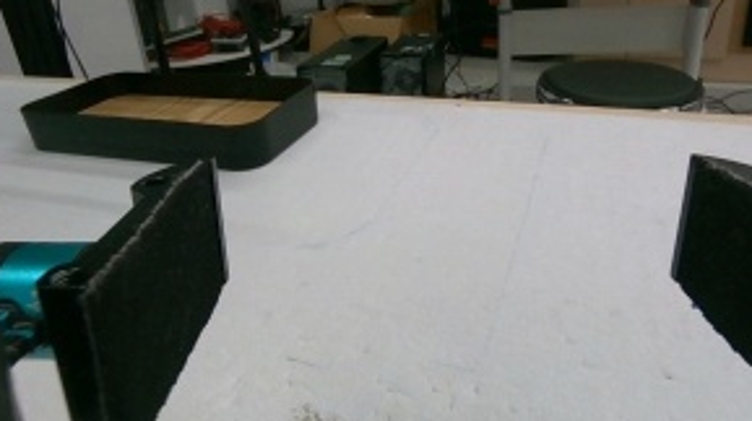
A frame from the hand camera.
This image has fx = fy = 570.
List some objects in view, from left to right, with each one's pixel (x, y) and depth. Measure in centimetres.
black tray: [258, 118], 40.8 cm
black computer tower: [352, 63], 165.4 cm
black computer tower: [415, 63], 173.5 cm
black round stool: [625, 84], 108.8 cm

